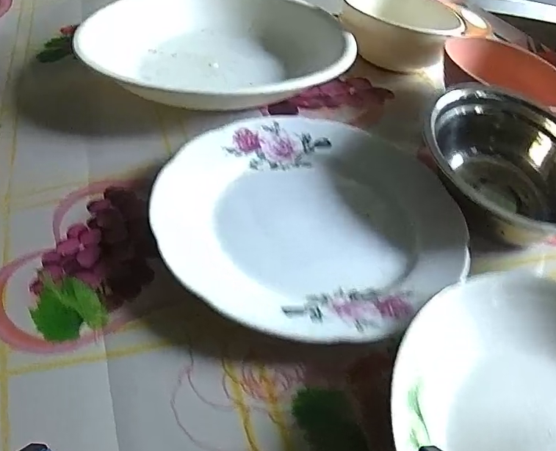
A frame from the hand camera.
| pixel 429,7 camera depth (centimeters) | 49.7 |
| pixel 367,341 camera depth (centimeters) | 26.0 |
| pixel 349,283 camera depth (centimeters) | 27.9 |
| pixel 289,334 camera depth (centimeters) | 23.7 |
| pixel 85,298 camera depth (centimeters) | 26.4 |
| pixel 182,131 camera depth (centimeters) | 37.6 |
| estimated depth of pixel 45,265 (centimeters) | 27.8 |
